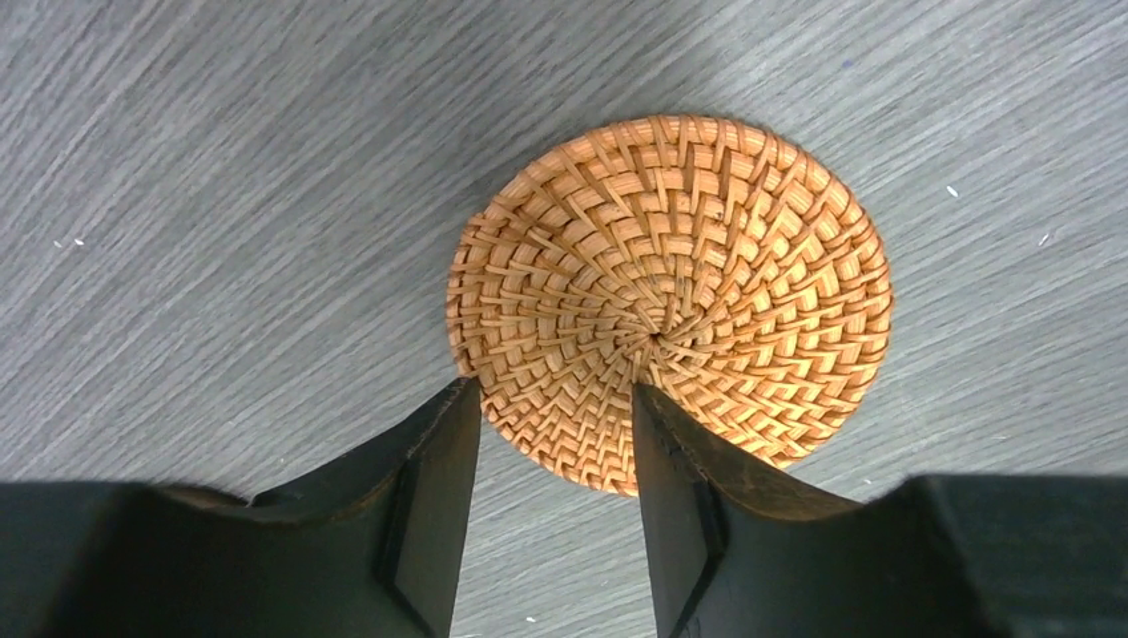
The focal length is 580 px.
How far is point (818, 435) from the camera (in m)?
0.151
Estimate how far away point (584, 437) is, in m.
0.161
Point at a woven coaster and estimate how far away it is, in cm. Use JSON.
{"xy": [671, 265], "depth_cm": 13.3}
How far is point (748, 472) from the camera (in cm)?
8.6
